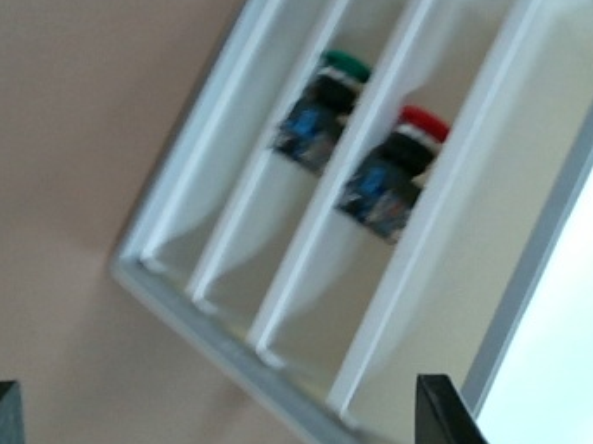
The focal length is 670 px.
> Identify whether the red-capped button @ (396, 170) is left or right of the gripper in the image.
right
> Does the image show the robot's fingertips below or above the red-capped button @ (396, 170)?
below
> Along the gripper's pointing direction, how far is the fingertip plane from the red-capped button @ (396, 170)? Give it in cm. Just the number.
22.7
